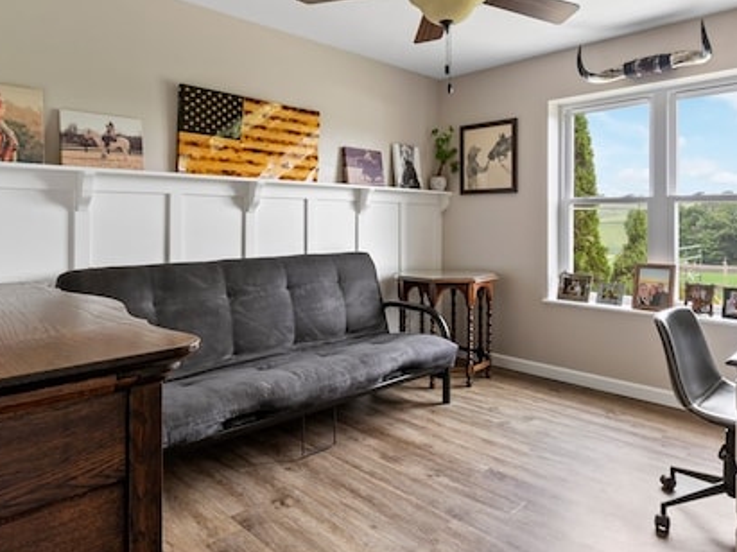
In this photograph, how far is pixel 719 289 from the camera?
3102 millimetres

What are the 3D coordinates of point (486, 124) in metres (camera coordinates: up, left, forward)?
(1.31, -1.03, 4.23)

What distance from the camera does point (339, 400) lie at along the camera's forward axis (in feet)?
9.41

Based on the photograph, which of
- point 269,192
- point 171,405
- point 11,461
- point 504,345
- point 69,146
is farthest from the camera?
point 504,345

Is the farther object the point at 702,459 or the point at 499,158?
the point at 499,158

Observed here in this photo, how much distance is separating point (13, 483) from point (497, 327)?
3.96 metres

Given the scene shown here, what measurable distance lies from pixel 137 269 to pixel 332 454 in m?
1.43

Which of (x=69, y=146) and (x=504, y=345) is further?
(x=504, y=345)

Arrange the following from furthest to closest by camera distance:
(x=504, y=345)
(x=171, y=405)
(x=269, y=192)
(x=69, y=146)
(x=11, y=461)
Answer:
(x=504, y=345) > (x=269, y=192) > (x=69, y=146) > (x=171, y=405) > (x=11, y=461)

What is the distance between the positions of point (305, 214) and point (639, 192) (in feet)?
7.95

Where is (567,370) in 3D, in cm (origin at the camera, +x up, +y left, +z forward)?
(-71, -154, 383)

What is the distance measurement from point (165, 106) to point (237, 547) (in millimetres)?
2414

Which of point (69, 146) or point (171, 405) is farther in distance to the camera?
point (69, 146)

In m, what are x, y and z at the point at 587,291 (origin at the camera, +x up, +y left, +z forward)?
(-0.11, -1.68, 3.77)

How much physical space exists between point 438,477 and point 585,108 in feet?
9.55

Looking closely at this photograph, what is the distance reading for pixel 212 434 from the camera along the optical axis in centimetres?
243

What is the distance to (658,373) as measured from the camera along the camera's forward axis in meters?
3.29

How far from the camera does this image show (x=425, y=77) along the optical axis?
452 cm

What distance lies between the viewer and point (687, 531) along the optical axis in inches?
78.1

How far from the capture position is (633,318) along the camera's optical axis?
11.2 feet

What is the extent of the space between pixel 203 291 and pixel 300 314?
64cm

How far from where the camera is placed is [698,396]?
2.14 metres

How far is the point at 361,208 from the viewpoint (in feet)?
13.4
